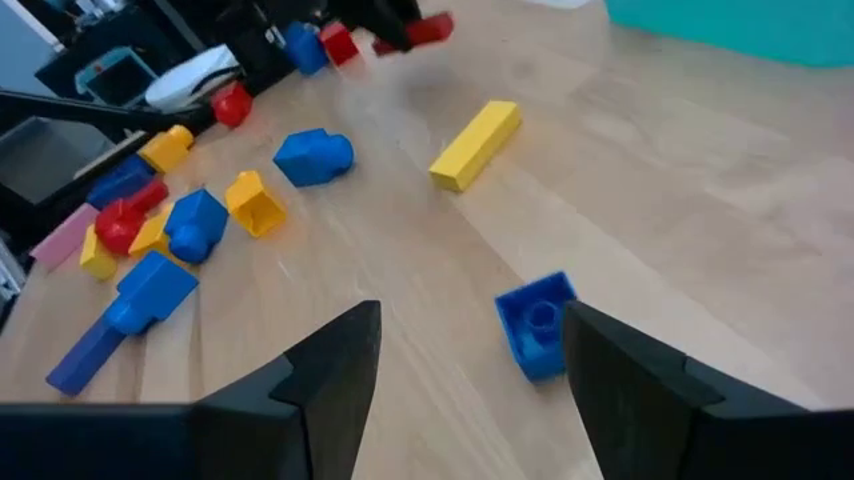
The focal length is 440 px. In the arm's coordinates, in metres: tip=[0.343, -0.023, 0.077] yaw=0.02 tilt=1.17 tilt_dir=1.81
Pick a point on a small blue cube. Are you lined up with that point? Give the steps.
Small blue cube: pixel (537, 324)
Spot straight below the gripper: (560, 428)
Error right in the image ≈ 0.003 m
Error up in the image ≈ 0.036 m
Image right, in the arm's axes = (cos(yaw), sin(yaw)) = (cos(0.02), sin(0.02)) = (1.000, 0.020)
Image up, in the arm's axes = (-sin(yaw), cos(yaw)) = (-0.020, 1.000)
Move = error right · image right + error up · image up = 0.003 · (1.000, 0.020) + 0.036 · (-0.020, 1.000) = (0.002, 0.036) m
New position = tip + move = (0.343, -0.023) + (0.002, 0.036) = (0.345, 0.013) m
Distance to move = √(0.002² + 0.036²) = 0.036 m
Lined up (within 0.02 m)? 0.036 ≥ 0.02, so no
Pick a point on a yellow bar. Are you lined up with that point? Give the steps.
Yellow bar: pixel (475, 144)
Spot straight below the gripper: (560, 428)
Error right in the image ≈ -0.015 m
Error up in the image ≈ 0.173 m
Image right, in the arm's axes = (cos(yaw), sin(yaw)) = (cos(0.02), sin(0.02)) = (1.000, 0.020)
Image up, in the arm's axes = (-sin(yaw), cos(yaw)) = (-0.020, 1.000)
Move = error right · image right + error up · image up = -0.015 · (1.000, 0.020) + 0.173 · (-0.020, 1.000) = (-0.018, 0.173) m
New position = tip + move = (0.343, -0.023) + (-0.018, 0.173) = (0.325, 0.150) m
Distance to move = √((-0.018)² + 0.173²) = 0.174 m
Lined up (within 0.02 m)? 0.174 ≥ 0.02, so no
